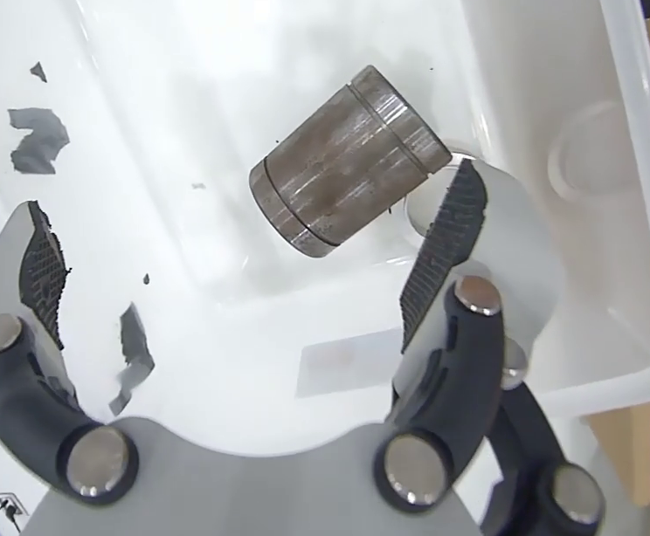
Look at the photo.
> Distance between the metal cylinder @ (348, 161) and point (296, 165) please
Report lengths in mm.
About 21 millimetres.
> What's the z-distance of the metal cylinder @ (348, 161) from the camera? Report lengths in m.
About 0.156 metres.
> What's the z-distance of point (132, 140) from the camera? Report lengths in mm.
About 208 millimetres.
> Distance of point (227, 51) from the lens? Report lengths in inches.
About 7.2 inches.
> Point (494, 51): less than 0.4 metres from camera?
Yes.
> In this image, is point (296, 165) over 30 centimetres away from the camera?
No.
